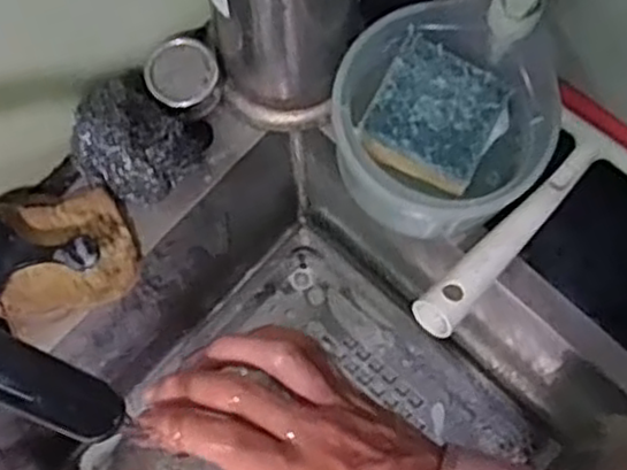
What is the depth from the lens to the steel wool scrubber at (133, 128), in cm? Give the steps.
Edges: (81, 98), (183, 178)
True size across the line of sight: about 8.8 cm
Size in the image = sqrt((183 - 81)^2 + (178 - 98)^2) = 130 px
Focal length: about 830 px
Depth = focal length * true size / size in the image = 830 * 8.8 / 130 = 56.2 cm
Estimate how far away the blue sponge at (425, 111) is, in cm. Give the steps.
Edges: (467, 59), (405, 176)
True size across the line of sight: about 8.5 cm
Size in the image = sqrt((467 - 405)^2 + (176 - 59)^2) = 132 px
Depth = focal length * true size / size in the image = 830 * 8.5 / 132 = 53.4 cm
